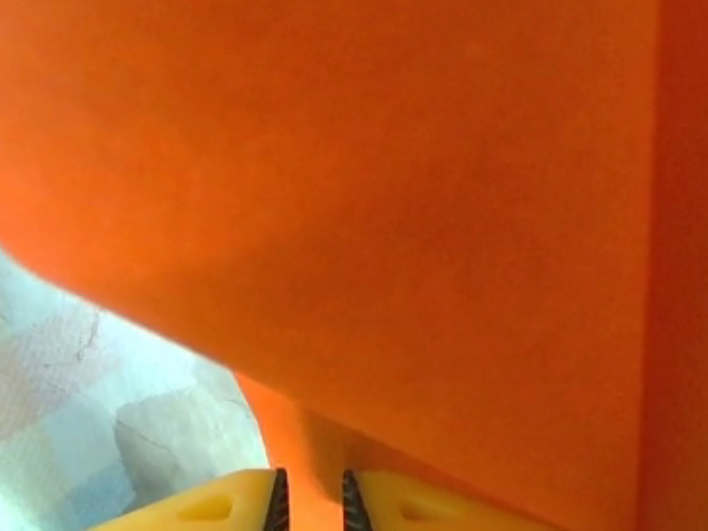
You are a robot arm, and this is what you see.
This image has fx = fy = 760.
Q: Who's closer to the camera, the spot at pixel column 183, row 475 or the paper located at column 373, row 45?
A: The paper located at column 373, row 45.
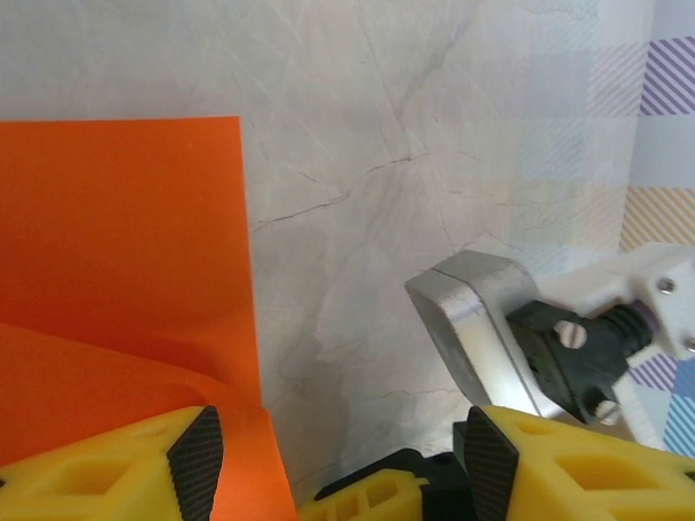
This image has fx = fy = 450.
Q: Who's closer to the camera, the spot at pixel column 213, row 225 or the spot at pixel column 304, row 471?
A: The spot at pixel column 213, row 225.
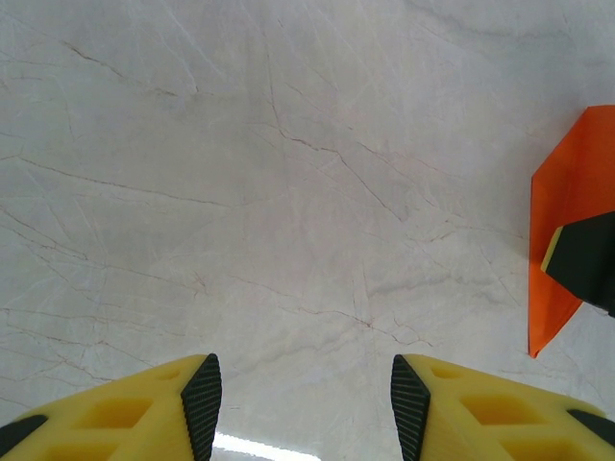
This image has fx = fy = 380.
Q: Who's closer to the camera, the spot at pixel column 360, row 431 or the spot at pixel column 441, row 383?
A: The spot at pixel column 441, row 383.
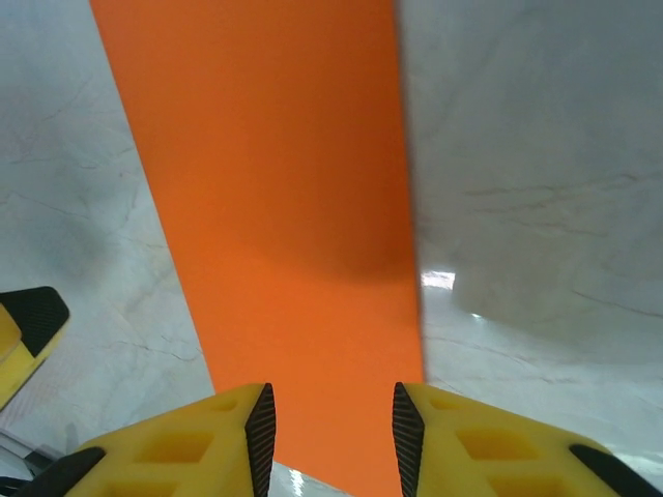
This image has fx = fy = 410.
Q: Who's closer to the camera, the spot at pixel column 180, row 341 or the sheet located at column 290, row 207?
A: The sheet located at column 290, row 207.
